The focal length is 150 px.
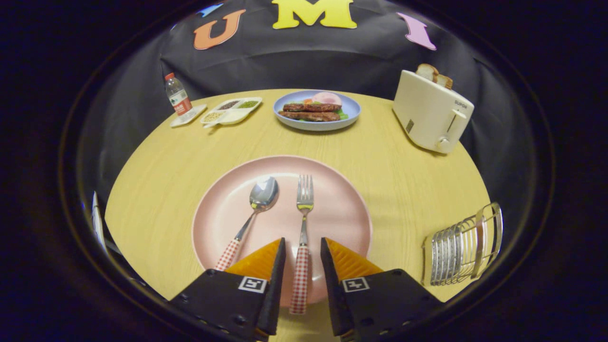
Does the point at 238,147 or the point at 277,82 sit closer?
the point at 238,147

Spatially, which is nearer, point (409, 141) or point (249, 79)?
point (409, 141)

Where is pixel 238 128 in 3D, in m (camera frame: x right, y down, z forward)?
(-0.160, -0.122, 0.311)

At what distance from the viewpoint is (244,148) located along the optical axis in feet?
0.868

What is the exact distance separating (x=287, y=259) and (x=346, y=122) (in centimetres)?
27.5

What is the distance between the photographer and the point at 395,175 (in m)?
0.223

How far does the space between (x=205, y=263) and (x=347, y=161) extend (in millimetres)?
262

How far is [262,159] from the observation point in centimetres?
20.3

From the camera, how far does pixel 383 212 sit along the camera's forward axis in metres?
0.182

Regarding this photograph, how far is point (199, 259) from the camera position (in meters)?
0.109

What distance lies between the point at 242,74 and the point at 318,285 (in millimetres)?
811

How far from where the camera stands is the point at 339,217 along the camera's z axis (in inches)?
6.76

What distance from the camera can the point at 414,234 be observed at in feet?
0.513

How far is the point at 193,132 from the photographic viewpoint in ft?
1.025

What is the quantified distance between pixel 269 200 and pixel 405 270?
20.8cm

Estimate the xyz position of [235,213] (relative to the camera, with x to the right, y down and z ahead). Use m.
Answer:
(-0.092, 0.058, 0.173)

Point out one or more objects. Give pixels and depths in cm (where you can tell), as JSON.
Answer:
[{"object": "small water bottle", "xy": [177, 96]}, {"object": "spoon", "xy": [256, 207], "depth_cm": 17.7}, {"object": "wire cutlery holder", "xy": [463, 249]}, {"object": "divided white snack tray", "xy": [231, 110], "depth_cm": 34.2}, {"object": "fork", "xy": [303, 223], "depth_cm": 16.9}, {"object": "pink plate", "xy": [342, 213], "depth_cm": 17.4}]

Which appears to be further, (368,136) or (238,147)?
(368,136)
